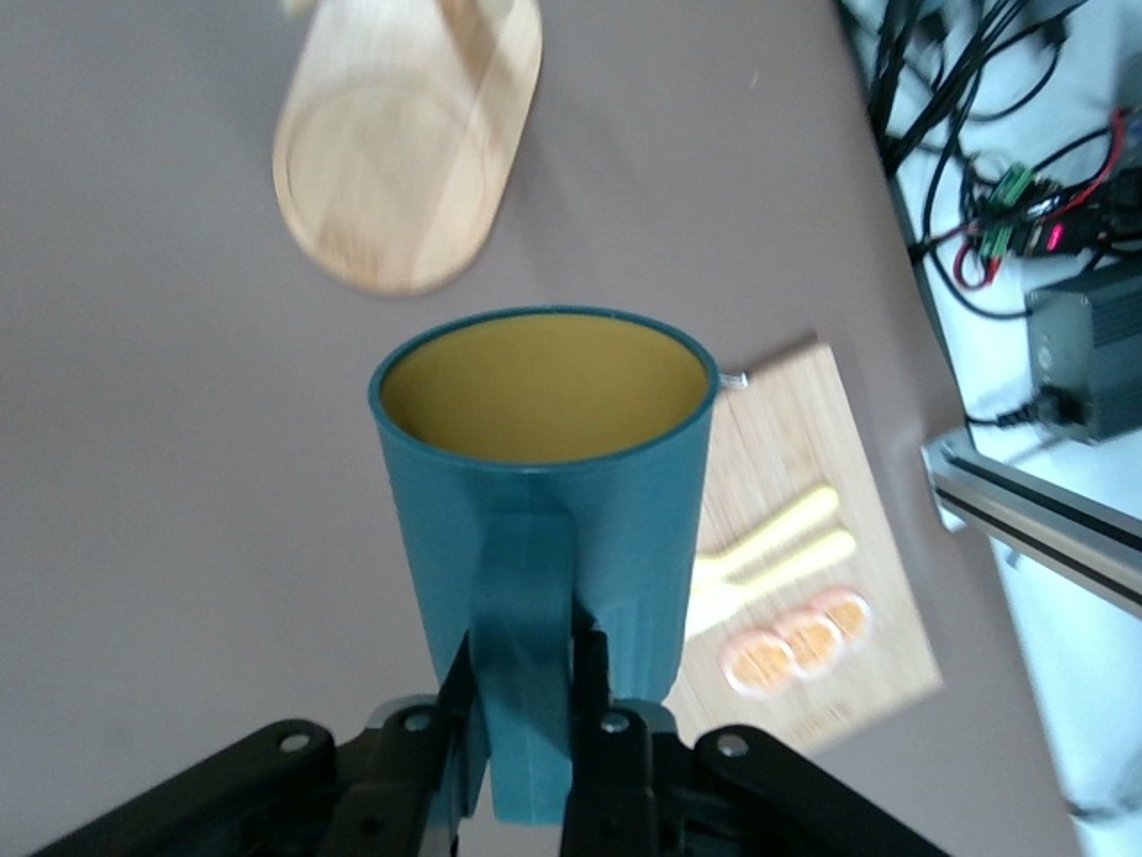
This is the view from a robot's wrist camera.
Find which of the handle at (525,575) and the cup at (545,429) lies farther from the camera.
I'd go with the cup.
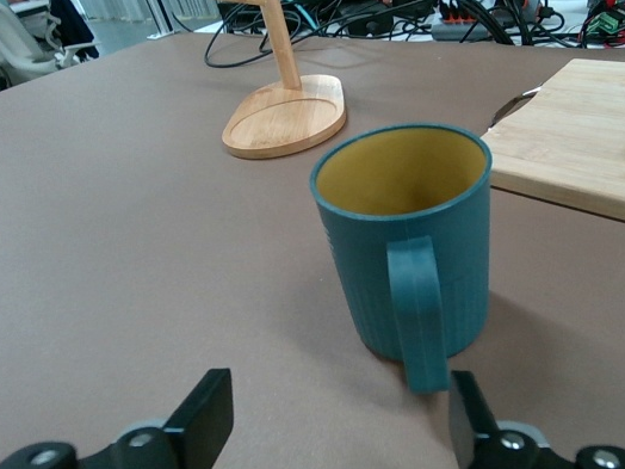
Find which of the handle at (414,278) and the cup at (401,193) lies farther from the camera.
I'd go with the cup.
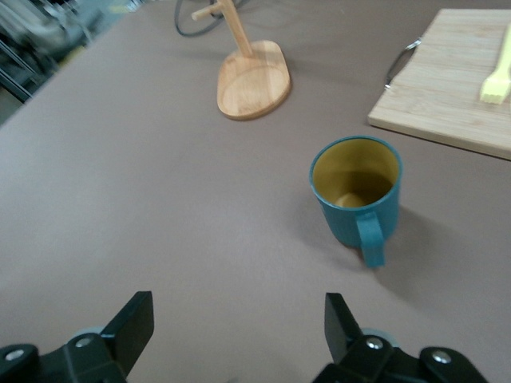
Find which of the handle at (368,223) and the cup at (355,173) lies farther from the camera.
I'd go with the cup.
